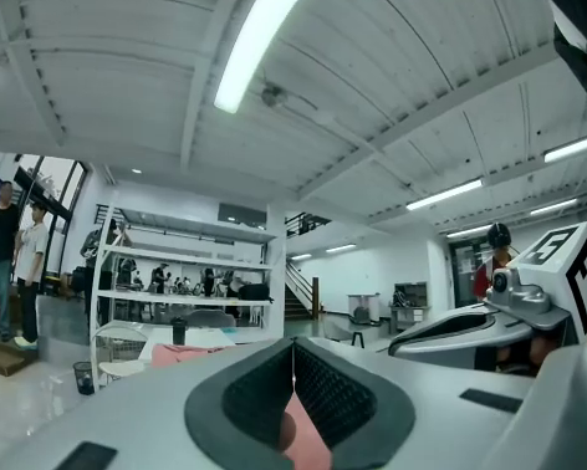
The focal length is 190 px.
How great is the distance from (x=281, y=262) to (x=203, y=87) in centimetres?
215.1

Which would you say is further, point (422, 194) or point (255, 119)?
point (422, 194)

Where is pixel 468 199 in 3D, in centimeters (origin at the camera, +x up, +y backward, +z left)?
(81.9, -320.8, -379.5)

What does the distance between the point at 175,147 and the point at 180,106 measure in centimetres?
75.9

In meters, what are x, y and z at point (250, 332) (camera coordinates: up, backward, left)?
(-1.274, -2.251, 0.564)

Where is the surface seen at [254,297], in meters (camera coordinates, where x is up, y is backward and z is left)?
(-0.734, -2.106, 0.459)

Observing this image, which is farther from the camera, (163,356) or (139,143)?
(139,143)

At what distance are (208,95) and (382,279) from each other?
5.29 meters

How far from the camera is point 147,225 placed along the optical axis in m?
2.13

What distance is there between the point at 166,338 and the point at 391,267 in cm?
504.0

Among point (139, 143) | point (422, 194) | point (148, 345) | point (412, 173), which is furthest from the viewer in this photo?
point (422, 194)

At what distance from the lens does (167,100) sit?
61.15 inches

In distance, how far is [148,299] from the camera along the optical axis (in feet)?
4.90

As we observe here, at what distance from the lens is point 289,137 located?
2212 mm

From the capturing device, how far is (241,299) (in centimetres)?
210.0

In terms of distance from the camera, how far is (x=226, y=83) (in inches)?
45.74

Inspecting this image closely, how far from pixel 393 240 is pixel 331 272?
7.198ft

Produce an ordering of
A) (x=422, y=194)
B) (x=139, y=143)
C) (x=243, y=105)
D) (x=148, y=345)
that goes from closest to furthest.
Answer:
1. (x=148, y=345)
2. (x=243, y=105)
3. (x=139, y=143)
4. (x=422, y=194)

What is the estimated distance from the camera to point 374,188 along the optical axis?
3.23m

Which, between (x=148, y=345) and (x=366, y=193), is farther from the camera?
(x=366, y=193)

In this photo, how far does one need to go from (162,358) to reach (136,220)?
1997 mm

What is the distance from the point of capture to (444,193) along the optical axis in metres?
2.41

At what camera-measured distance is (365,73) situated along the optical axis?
1361 millimetres
